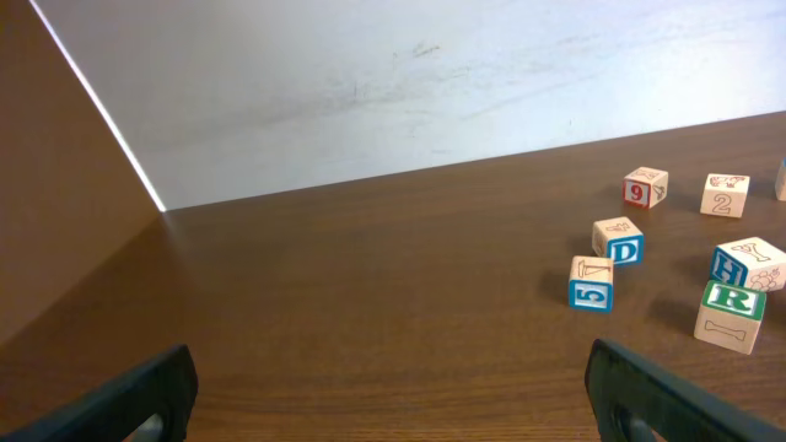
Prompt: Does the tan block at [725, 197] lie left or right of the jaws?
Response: right

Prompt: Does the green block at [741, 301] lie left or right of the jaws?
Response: right

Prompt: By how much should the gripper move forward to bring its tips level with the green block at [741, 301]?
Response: roughly 13.6 cm

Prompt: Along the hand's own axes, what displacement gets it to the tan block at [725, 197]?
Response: right 30.4 cm, down 6.6 cm and forward 26.5 cm

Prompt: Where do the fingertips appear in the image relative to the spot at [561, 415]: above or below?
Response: above

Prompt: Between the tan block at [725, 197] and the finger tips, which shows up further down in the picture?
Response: the finger tips

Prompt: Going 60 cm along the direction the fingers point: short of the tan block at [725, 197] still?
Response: no

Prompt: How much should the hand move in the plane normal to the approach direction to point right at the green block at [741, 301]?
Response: right 22.4 cm and down 8.6 cm

